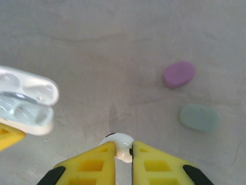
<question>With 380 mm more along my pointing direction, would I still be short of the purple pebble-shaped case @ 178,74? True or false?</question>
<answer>false</answer>
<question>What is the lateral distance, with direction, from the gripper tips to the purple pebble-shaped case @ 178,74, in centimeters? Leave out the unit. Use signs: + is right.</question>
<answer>10.2</answer>
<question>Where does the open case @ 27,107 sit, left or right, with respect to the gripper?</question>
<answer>left</answer>
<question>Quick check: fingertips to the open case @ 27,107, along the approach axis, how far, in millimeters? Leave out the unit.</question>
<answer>37</answer>
